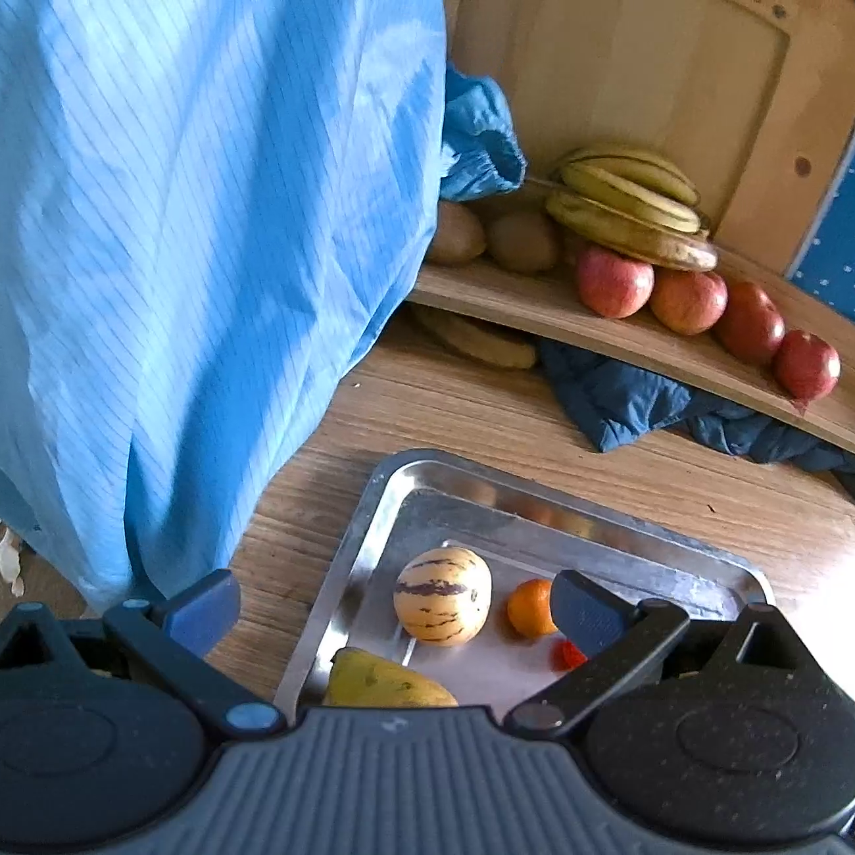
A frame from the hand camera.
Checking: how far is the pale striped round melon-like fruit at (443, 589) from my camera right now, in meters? 0.214 m
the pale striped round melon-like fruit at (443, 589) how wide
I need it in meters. 0.047 m
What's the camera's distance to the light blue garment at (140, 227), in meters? 0.132 m
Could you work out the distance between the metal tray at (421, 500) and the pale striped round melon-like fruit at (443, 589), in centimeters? 8.8 cm
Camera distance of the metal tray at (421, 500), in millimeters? 295 mm
